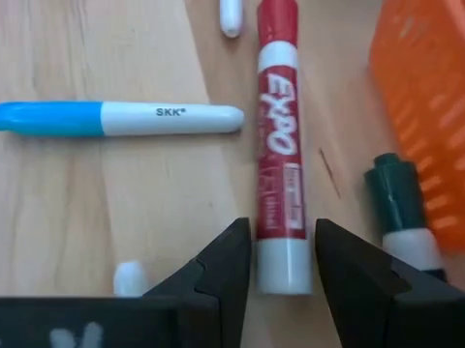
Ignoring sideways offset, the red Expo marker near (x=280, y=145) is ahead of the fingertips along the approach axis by 0.2 in.
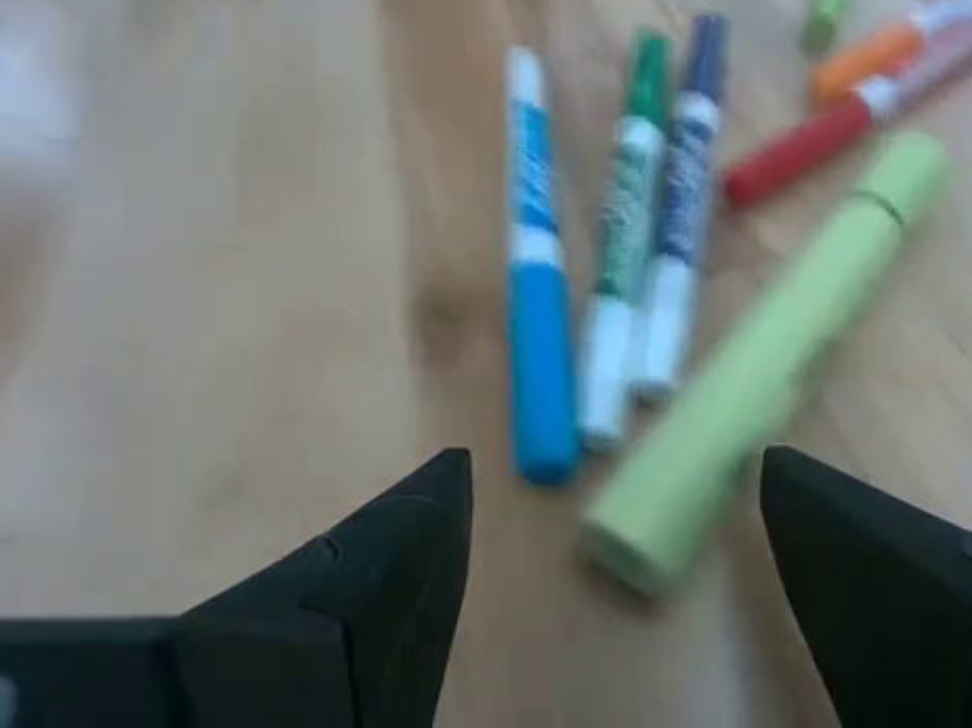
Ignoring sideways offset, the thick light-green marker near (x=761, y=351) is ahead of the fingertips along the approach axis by 0.7 in.
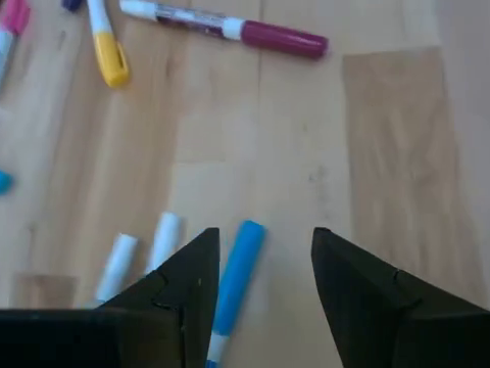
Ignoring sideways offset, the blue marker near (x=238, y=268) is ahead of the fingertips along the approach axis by 0.9 in.
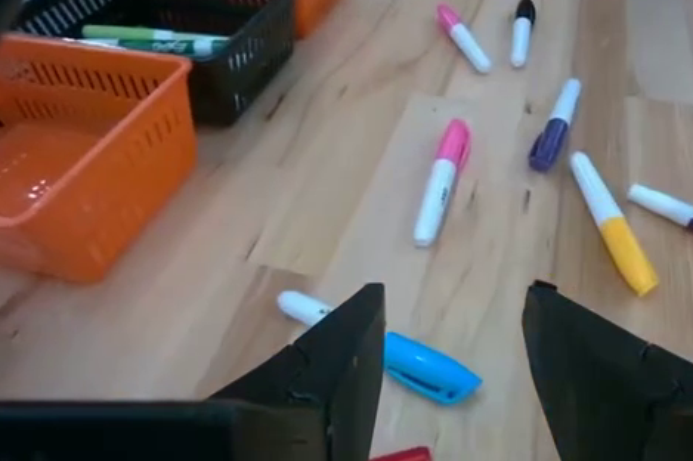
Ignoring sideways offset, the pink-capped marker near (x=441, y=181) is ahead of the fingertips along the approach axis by 5.2 in.
